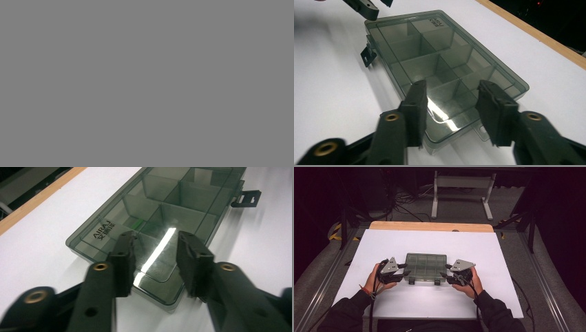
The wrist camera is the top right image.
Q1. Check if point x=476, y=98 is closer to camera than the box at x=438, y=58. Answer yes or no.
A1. yes

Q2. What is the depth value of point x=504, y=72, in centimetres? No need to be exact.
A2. around 19 cm

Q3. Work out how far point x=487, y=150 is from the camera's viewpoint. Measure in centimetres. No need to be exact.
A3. around 17 cm

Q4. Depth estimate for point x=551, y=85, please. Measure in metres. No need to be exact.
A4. around 0.25 m

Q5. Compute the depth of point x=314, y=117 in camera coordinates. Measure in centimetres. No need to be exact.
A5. around 16 cm

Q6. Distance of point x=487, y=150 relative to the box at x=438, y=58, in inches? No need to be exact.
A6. around 5 in

